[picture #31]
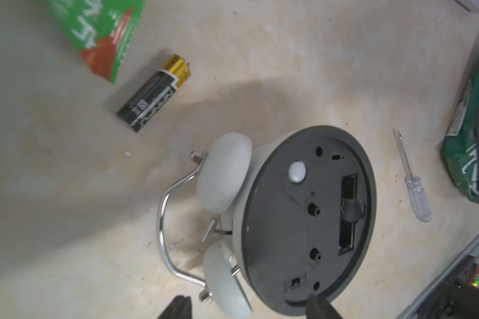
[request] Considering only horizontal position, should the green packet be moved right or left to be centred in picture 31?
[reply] right
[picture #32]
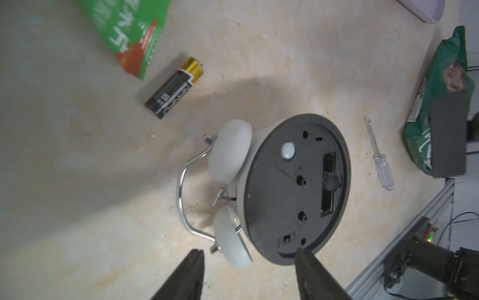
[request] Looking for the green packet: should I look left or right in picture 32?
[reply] left
